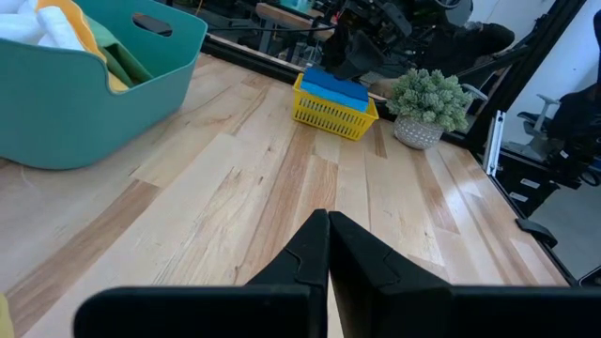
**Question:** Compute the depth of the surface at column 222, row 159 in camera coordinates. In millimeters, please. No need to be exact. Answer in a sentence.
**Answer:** I'd estimate 391 millimetres.

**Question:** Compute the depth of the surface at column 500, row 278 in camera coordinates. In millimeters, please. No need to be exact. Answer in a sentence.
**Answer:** I'd estimate 366 millimetres.

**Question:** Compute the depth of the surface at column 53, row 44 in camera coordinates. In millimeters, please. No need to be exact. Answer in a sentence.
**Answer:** I'd estimate 260 millimetres.

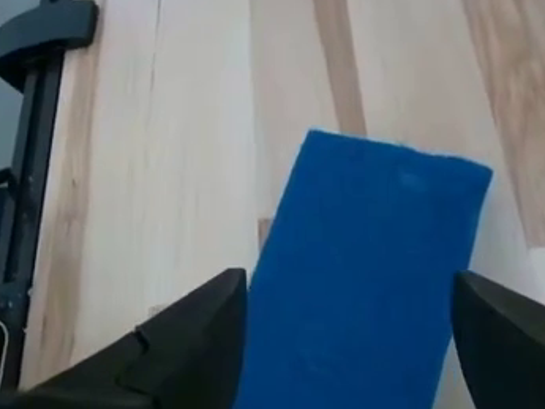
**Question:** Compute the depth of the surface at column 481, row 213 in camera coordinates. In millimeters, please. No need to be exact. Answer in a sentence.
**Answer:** I'd estimate 160 millimetres.

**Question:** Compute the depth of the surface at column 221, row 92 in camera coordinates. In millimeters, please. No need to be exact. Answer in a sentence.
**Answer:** I'd estimate 216 millimetres.

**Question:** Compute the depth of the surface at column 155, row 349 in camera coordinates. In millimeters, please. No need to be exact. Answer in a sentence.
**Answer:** I'd estimate 71 millimetres.

